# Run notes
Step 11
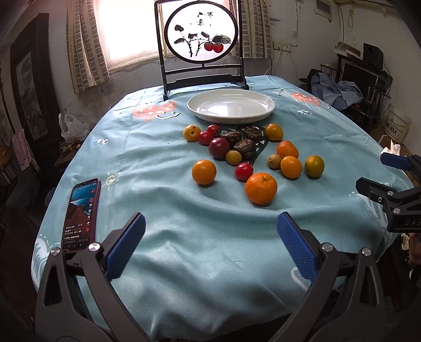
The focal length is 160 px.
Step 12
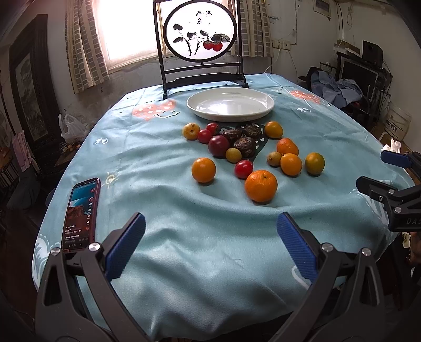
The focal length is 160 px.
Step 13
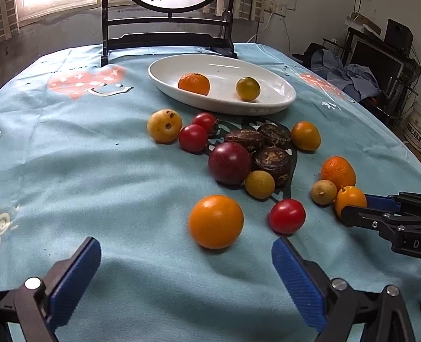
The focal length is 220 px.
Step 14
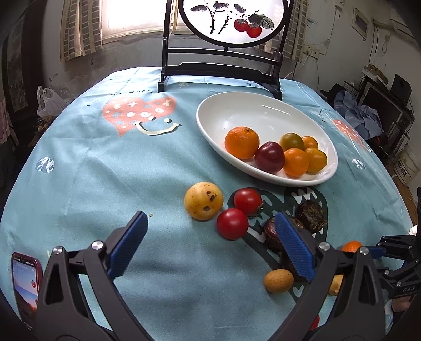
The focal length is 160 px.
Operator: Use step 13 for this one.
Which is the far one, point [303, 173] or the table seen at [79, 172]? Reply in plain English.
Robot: Comparing point [303, 173] with the table seen at [79, 172], the object at greater depth is point [303, 173].
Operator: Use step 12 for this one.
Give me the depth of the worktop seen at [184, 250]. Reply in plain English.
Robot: The distance from the camera to the worktop seen at [184, 250] comes out to 17.3 cm.
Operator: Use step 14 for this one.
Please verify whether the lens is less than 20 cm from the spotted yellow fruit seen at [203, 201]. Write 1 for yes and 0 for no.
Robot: 1
